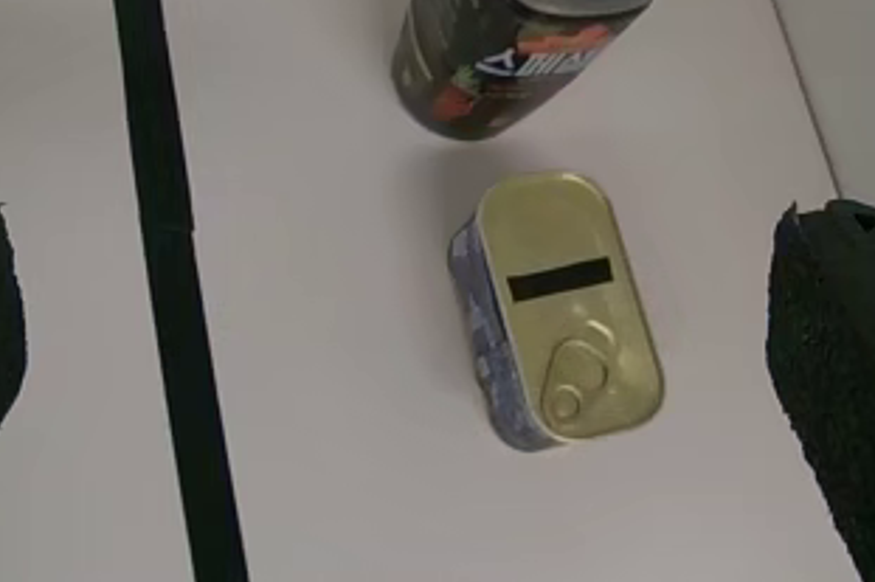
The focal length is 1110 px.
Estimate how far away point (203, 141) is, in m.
0.435
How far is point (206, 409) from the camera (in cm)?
39.7
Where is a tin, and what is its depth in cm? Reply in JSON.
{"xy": [555, 310], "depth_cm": 40.9}
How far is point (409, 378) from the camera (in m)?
0.427
